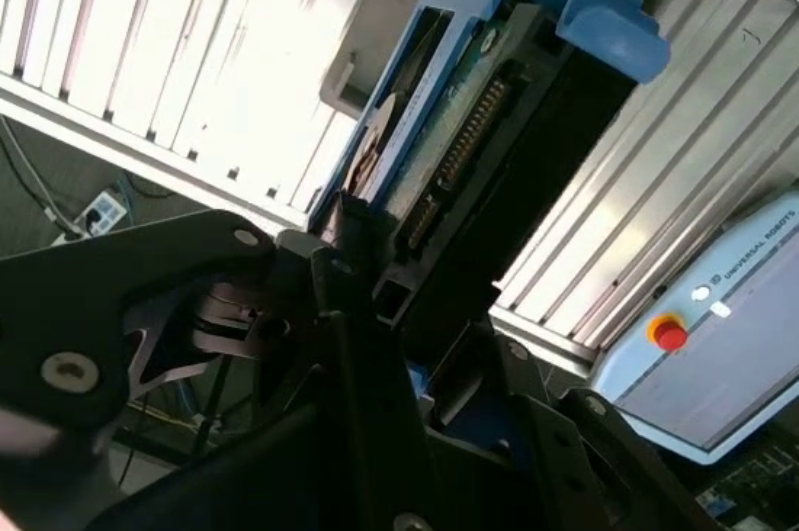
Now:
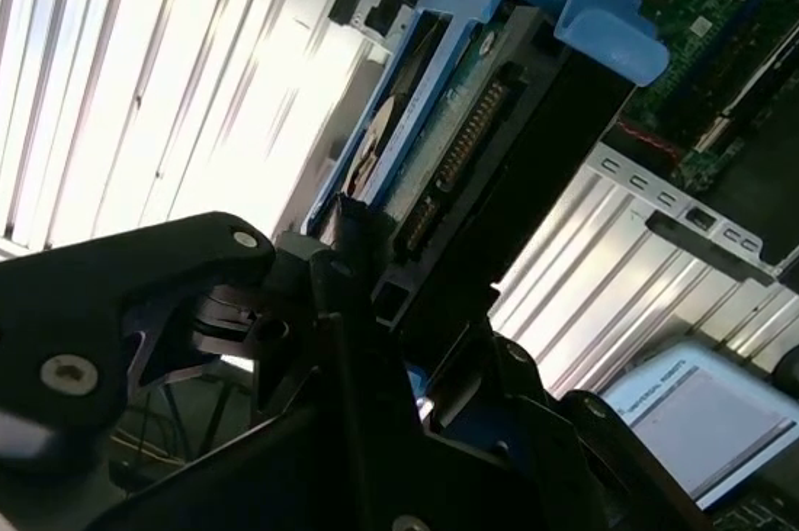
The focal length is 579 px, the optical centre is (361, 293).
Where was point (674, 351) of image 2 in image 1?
[781, 202]
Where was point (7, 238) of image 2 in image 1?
[17, 78]
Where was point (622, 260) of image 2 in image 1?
[726, 95]
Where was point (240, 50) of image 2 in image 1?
out of view
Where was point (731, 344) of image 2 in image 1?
out of view
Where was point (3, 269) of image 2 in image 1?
on the gripper
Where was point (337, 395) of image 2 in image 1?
on the gripper
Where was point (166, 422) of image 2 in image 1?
[167, 383]
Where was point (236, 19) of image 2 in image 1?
out of view
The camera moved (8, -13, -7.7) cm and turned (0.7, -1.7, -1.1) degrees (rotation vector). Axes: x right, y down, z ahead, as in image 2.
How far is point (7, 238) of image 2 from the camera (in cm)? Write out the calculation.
In image 1: (17, 78)
Lens distortion: small
Corrected for the turn = (17, 78) rotated by (-0.7, 1.7, 1.1) degrees = (45, 83)
Disparity in y = 83 - 238 = -155 px
Pixels from centre = 83 - 293 = -210 px
Depth = (focal length * move down - pixels from centre * move ahead) / disparity = (579 * (-13) - (-210) * (-7.7)) / (-155) = (-7527 - 1617) / (-155) = -9144 / (-155) = 59.0 cm
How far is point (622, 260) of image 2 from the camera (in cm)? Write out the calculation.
In image 1: (726, 95)
Lens distortion: small
Corrected for the turn = (726, 95) rotated by (-0.7, 1.7, 1.1) degrees = (753, 106)
Disparity in y = 106 - 260 = -154 px
Pixels from centre = 106 - 293 = -187 px
Depth = (focal length * move down - pixels from centre * move ahead) / disparity = (579 * (-13) - (-187) * (-7.7)) / (-154) = (-7527 - 1439.9) / (-154) = -8966.9 / (-154) = 58.2 cm
